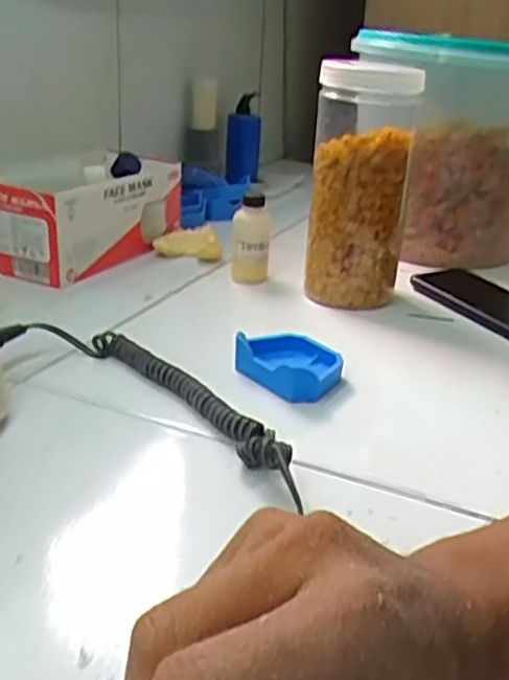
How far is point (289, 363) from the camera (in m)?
0.511
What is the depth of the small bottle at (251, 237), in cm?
69.0
